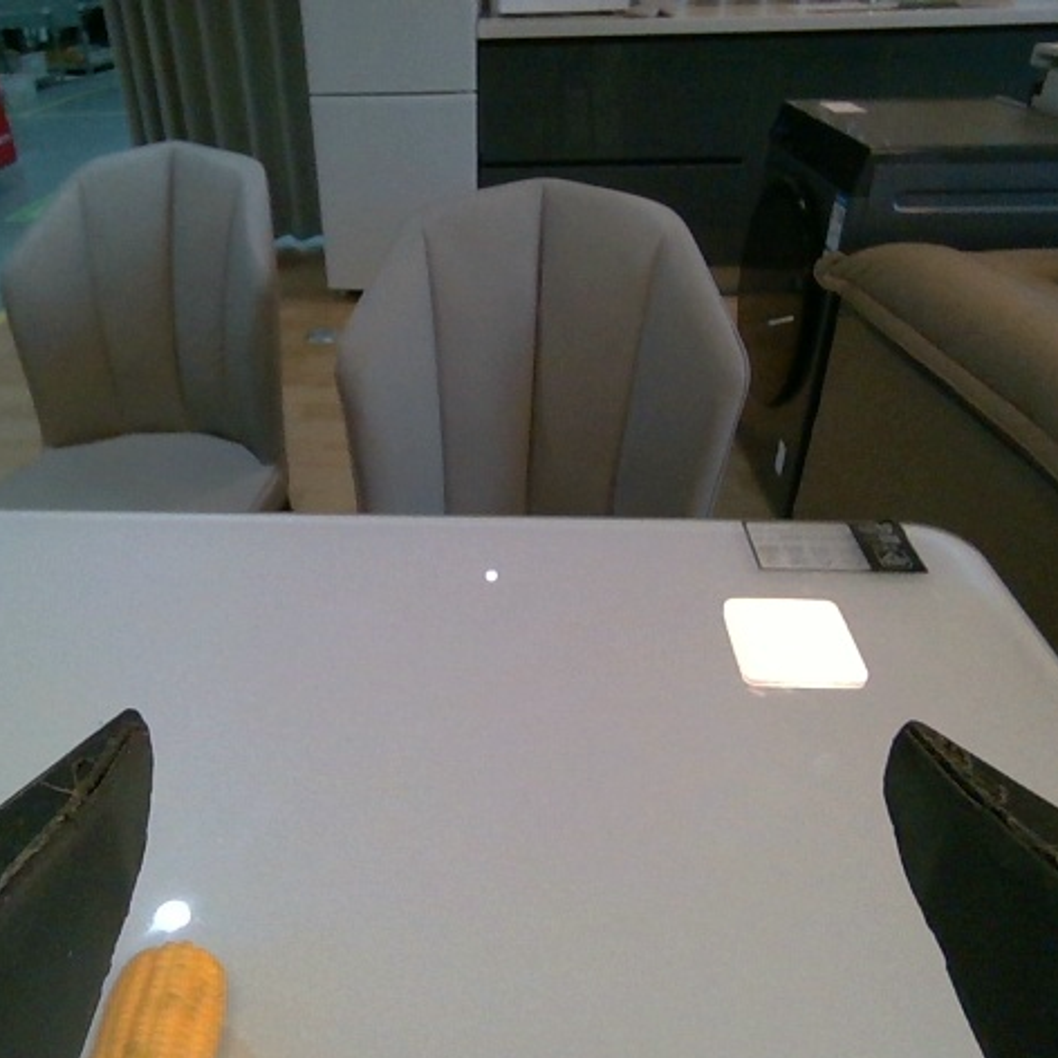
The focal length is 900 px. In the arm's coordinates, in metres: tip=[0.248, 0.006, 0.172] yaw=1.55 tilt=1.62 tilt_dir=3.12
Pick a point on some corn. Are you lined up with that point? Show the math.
Corn: at (158, 1016)
Going straight down, the gripper lands: below the image
Error right in the image ≈ -0.136 m
Error up in the image ≈ 0.162 m
Image right, in the arm's axes = (cos(yaw), sin(yaw)) = (cos(1.55), sin(1.55)) = (0.021, 1.000)
Image up, in the arm's axes = (-sin(yaw), cos(yaw)) = (-1.000, 0.021)
Move = error right × image right + error up × image up = -0.136 × (0.021, 1.000) + 0.162 × (-1.000, 0.021) = (-0.165, -0.133) m
New position = tip + move = (0.248, 0.006) + (-0.165, -0.133) = (0.083, -0.127) m
Length of the move = √((-0.165)² + (-0.133)²) = 0.212 m
Lined up (within 0.02 m)? 0.212 ≥ 0.02, so no
